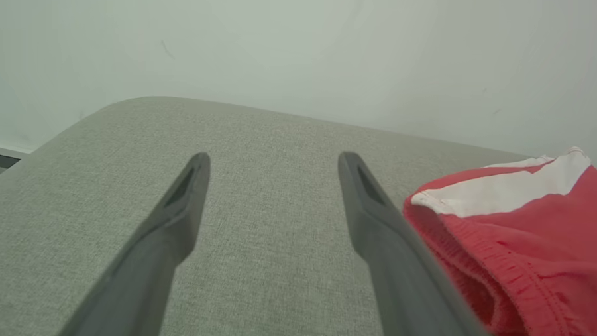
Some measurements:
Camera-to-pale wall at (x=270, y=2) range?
471 millimeters
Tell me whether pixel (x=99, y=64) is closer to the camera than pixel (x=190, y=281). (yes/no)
No
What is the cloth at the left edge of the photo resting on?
The cloth is at the right edge, on a grey surface.
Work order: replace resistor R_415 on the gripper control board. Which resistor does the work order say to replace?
Resistor R_415
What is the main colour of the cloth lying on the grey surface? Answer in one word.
Red
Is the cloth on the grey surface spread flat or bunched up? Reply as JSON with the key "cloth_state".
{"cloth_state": "bunched up"}
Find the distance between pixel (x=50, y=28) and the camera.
513 millimeters
